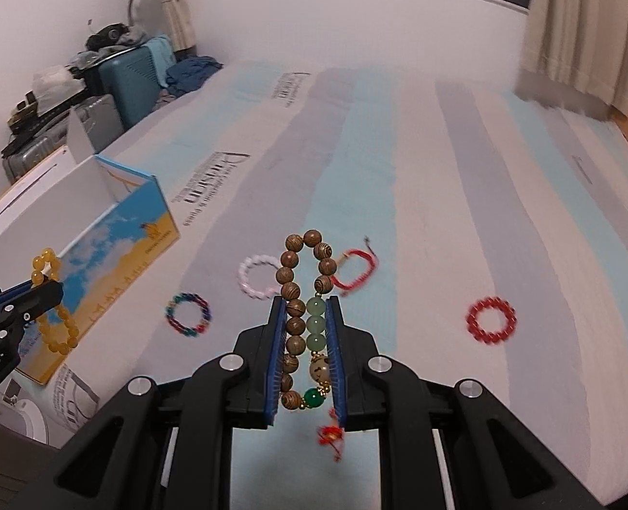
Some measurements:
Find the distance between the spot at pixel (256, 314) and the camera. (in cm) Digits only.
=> 36.2
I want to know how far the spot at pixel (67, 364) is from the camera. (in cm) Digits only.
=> 28.7
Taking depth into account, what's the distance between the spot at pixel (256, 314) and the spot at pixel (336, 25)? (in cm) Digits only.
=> 113.2
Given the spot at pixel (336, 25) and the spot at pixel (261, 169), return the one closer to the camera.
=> spot at pixel (261, 169)
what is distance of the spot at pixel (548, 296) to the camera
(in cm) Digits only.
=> 35.7
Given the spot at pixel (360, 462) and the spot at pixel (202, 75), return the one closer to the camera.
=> spot at pixel (360, 462)
